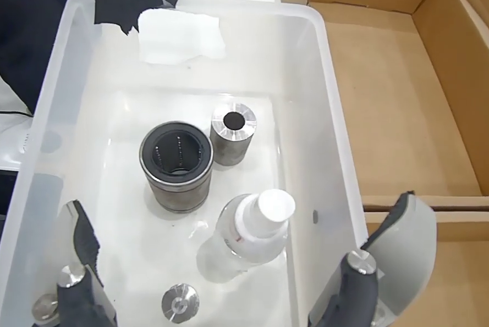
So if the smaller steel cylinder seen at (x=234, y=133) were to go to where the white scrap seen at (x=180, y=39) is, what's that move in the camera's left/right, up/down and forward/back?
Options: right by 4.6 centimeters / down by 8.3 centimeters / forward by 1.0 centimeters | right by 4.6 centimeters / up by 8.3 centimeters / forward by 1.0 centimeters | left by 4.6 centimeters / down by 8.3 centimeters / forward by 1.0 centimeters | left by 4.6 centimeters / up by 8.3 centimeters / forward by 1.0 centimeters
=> left by 4.6 centimeters / up by 8.3 centimeters / forward by 1.0 centimeters
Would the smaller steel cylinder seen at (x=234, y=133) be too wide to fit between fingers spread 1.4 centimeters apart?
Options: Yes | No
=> Yes
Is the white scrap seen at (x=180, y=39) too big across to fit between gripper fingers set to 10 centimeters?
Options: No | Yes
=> No
